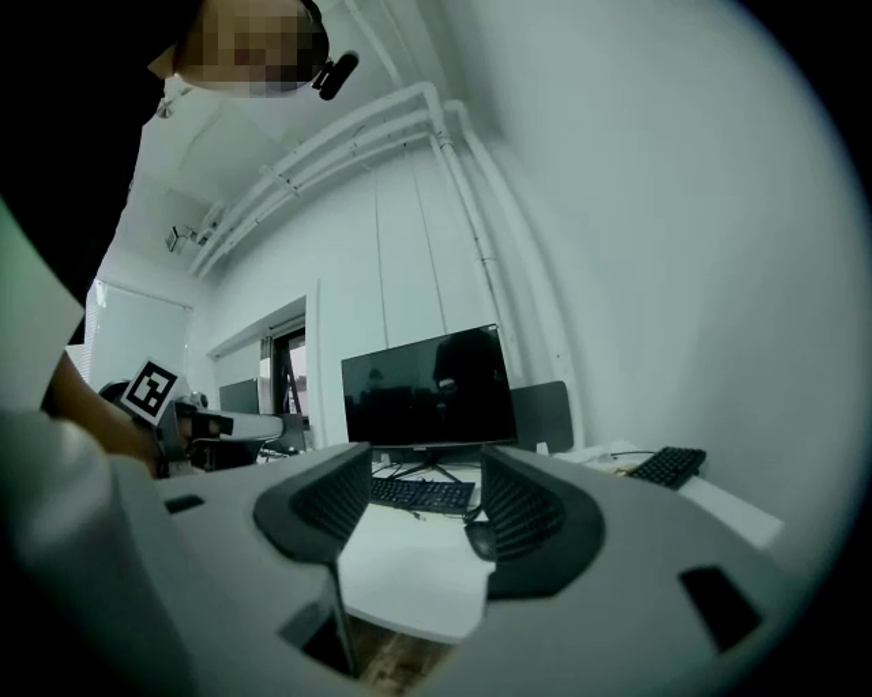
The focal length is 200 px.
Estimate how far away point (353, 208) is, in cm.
124.3
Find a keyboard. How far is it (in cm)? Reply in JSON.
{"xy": [431, 497], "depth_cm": 46.3}
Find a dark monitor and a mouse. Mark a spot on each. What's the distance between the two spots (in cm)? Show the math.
Dark monitor: pixel (438, 392), depth: about 65.3 cm
Mouse: pixel (480, 534), depth: about 30.1 cm
Difference across the image: about 21.6 cm
Depth difference = 65.3 - 30.1 = 35.2 cm
Total distance = sqrt(difference across the image^2 + depth difference^2) = sqrt(21.6^2 + 35.2^2) = 41.3 cm
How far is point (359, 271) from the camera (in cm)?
113.1
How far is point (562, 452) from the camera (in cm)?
59.0
